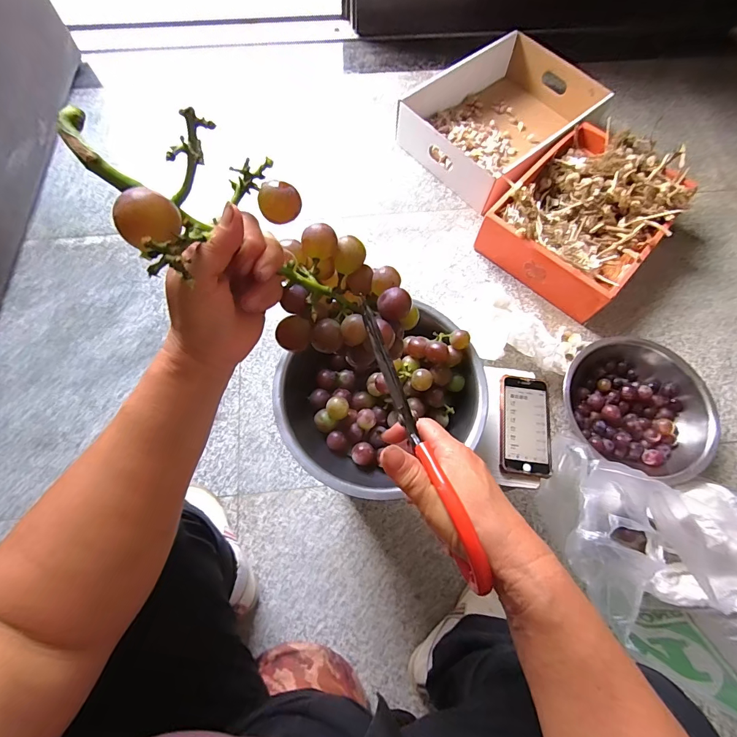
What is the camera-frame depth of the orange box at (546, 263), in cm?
83.2
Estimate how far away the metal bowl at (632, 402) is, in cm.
70.7
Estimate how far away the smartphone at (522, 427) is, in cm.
53.3
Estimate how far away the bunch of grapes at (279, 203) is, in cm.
26.7
